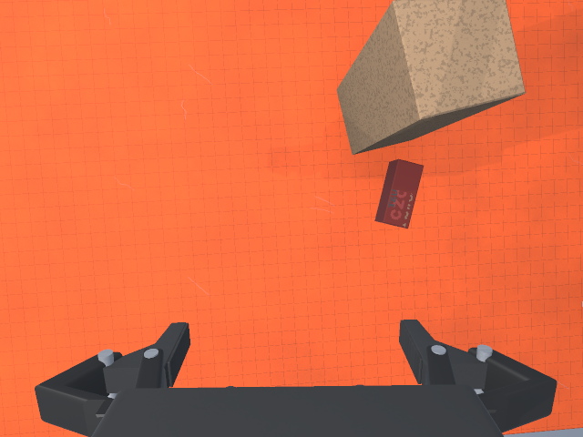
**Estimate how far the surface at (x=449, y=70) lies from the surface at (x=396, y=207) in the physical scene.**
14.5 centimetres

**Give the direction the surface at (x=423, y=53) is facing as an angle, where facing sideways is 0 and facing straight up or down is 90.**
90 deg

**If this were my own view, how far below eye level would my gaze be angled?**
86 deg

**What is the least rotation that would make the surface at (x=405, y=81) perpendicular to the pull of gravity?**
90 deg

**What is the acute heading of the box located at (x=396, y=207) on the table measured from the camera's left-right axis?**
76 deg

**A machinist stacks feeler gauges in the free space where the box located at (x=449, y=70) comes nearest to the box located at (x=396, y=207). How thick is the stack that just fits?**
1.3 centimetres

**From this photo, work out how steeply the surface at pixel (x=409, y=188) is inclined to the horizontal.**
0 deg

